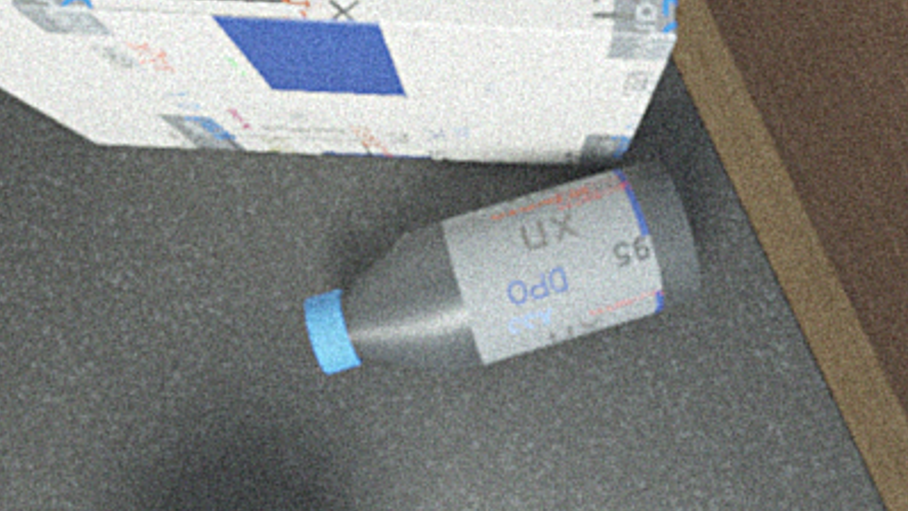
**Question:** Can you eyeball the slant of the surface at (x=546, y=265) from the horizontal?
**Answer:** 5°

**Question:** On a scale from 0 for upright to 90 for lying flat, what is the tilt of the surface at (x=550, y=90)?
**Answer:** 0°

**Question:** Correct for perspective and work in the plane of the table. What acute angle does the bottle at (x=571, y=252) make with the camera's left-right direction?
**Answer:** 16°

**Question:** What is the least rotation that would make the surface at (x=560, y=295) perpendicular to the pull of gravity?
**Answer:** 29°

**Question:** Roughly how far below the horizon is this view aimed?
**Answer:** 82°

